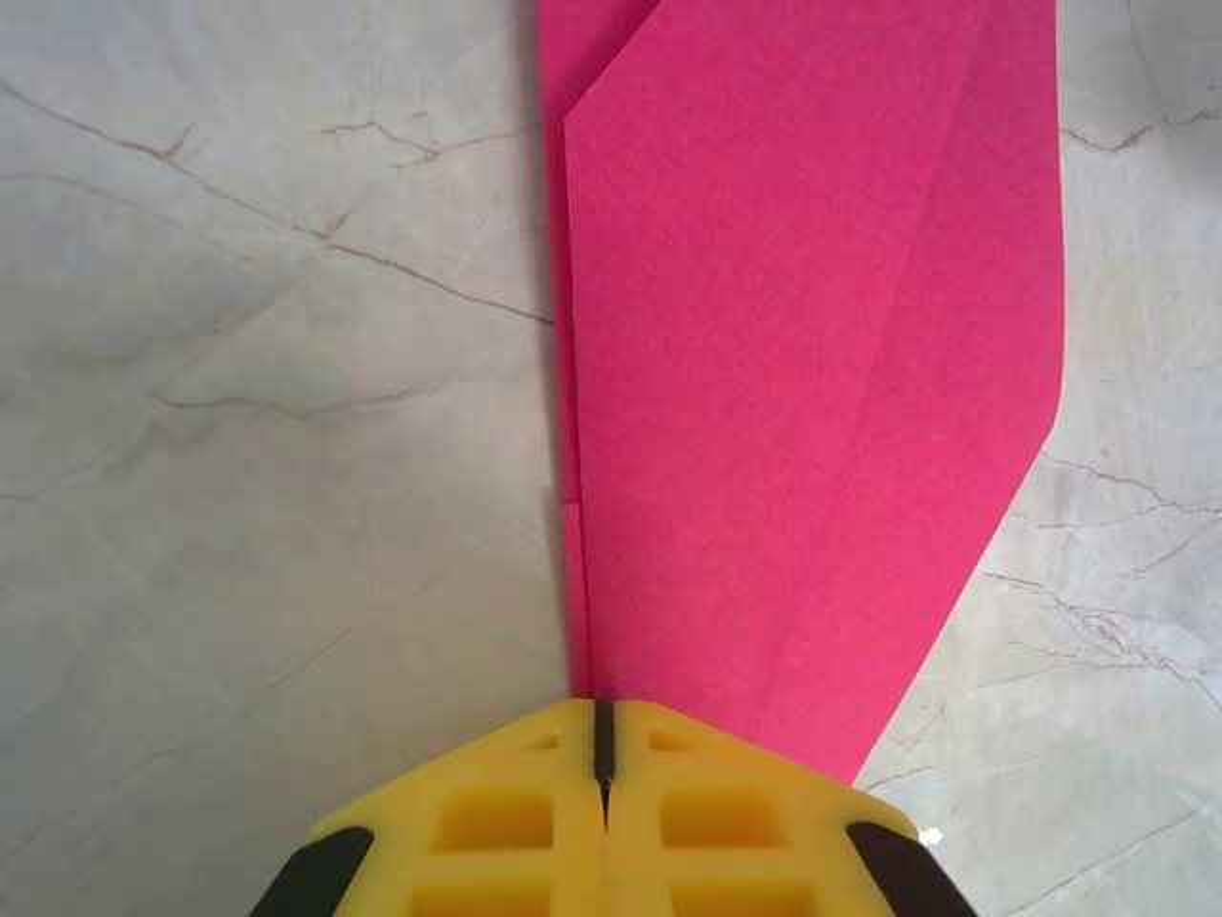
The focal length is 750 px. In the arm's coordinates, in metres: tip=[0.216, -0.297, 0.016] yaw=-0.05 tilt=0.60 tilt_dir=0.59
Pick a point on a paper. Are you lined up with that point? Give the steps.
Paper: pixel (808, 191)
Where the gripper would land if lowered straight down: (596, 736)
Error right in the image: about 0.030 m
Error up in the image: about 0.070 m
Image right, in the arm's axes = (cos(yaw), sin(yaw)) = (cos(-0.05), sin(-0.05)) = (0.999, -0.050)
Image up, in the arm's axes = (-sin(yaw), cos(yaw)) = (0.050, 0.999)
Move = error right * image right + error up * image up = 0.030 * (0.999, -0.050) + 0.070 * (0.050, 0.999) = (0.033, 0.068) m
New position = tip + move = (0.216, -0.297) + (0.033, 0.068) = (0.249, -0.229) m
Length of the move = sqrt(0.033^2 + 0.068^2) = 0.076 m
Lined up (within 0.02 m)? 0.076 >= 0.02, so no
